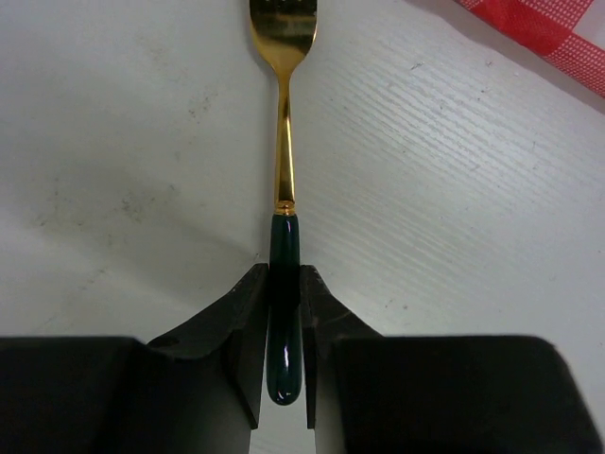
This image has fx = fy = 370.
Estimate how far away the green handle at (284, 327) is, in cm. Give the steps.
Physical size ≈ 7.6 cm
Edge pixels: (284, 216), (284, 405)
Size in the image = 405 - 216 = 189 px
Depth = focal length × physical size / size in the image = 370 × 7.6 / 189 = 14.9 cm
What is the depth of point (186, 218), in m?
0.15
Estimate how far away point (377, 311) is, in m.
0.17
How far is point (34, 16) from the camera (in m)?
0.13
